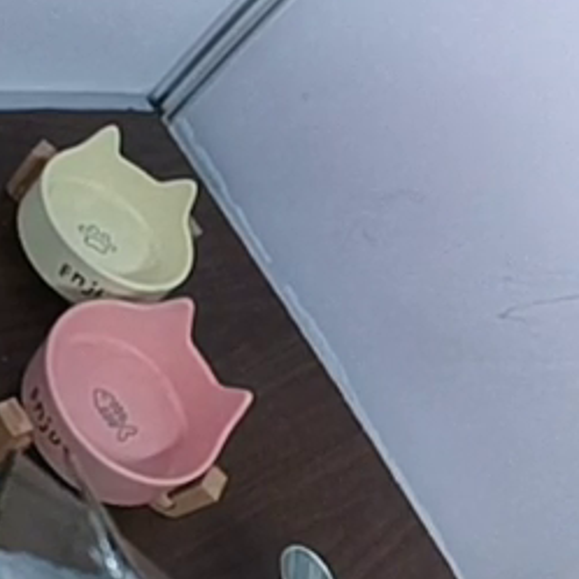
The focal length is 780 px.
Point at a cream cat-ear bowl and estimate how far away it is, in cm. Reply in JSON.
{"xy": [103, 229], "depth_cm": 56.0}
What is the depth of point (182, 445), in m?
0.499
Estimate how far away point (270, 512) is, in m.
0.572
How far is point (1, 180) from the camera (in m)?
0.552
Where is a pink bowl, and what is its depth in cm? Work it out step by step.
Location: (129, 408)
Endpoints: (72, 308), (183, 483)
Size in the image = √((183 - 72)² + (483 - 308)²) = 207 px
Actual size ≈ 12.6 cm
Distance from the camera = focal length × actual size / size in the image = 780 × 12.6 / 207 = 47.5 cm
